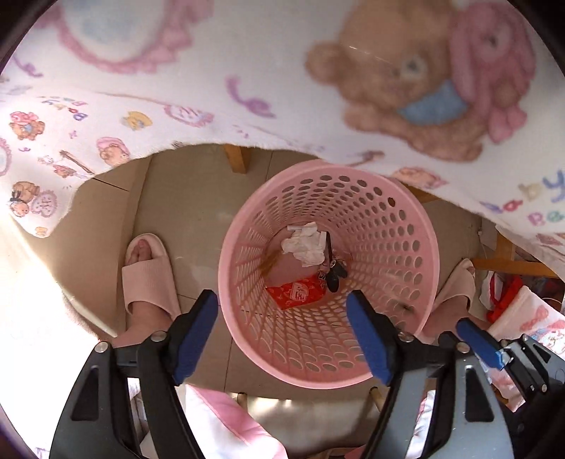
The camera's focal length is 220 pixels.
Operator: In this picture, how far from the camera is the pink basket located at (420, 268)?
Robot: approximately 9.1 inches
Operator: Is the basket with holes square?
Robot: No, the basket is round.
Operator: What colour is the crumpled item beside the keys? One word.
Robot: White
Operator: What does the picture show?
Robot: A gripper's two dark fingers reach over a round plastic basket holding a few small items, with a person's slippered feet on either side and teddy bear fabric above.
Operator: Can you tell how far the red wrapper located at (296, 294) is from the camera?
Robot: approximately 14.1 inches
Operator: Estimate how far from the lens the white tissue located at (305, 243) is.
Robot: approximately 15.7 inches
